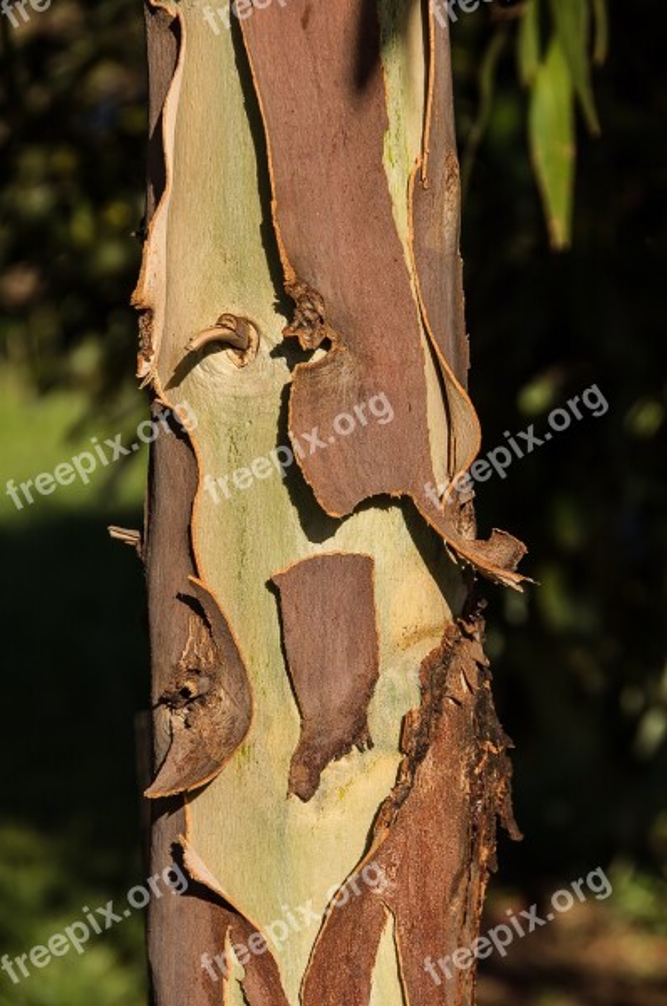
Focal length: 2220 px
the brown bark strip at (329, 658) est. width (m): 0.042
max dimension of the brown bark strip at (329, 658) (m): 0.113
estimated depth of the brown bark strip at (329, 658) (m): 1.020
